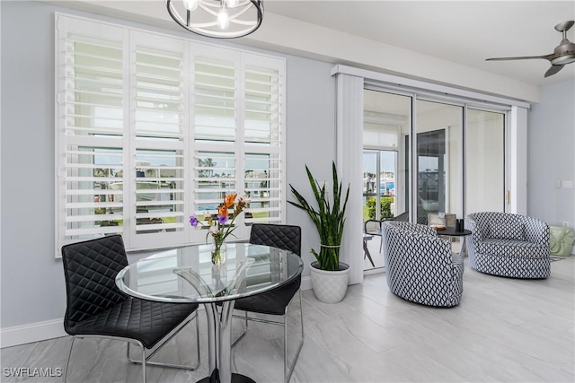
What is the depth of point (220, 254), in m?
1.900
